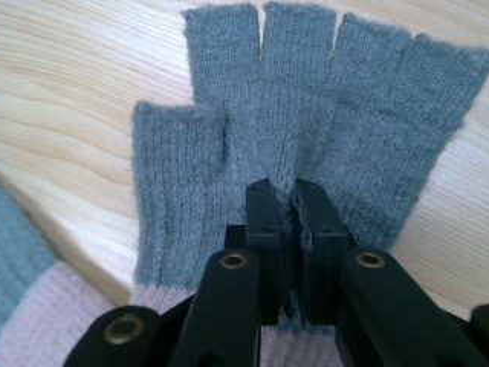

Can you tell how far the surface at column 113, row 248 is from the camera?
7 inches.
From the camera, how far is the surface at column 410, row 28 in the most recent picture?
7 inches.
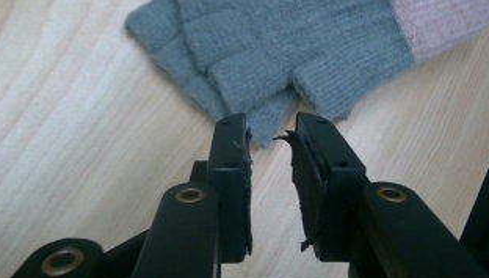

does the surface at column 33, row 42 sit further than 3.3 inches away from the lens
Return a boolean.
True
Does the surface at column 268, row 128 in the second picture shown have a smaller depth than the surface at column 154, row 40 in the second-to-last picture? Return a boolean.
True
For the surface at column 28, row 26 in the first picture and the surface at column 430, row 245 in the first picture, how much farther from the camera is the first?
2 inches.
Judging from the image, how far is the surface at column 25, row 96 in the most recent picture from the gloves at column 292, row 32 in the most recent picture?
5 inches.
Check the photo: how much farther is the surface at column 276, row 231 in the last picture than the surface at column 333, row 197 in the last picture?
3 inches.
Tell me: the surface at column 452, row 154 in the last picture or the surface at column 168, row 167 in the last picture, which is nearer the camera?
The surface at column 168, row 167 in the last picture.
